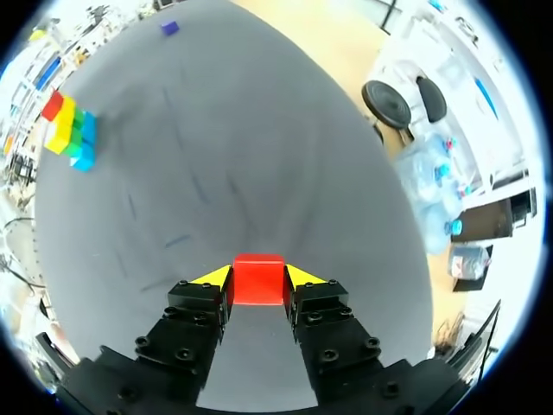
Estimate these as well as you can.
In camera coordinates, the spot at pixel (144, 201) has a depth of 17.1 centimetres.
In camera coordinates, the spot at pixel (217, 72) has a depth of 20.3 centimetres.
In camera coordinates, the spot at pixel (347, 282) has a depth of 16.2 centimetres.
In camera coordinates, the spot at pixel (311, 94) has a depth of 19.8 centimetres.
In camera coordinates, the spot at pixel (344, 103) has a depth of 19.8 centimetres.
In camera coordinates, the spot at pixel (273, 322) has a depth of 15.4 centimetres.
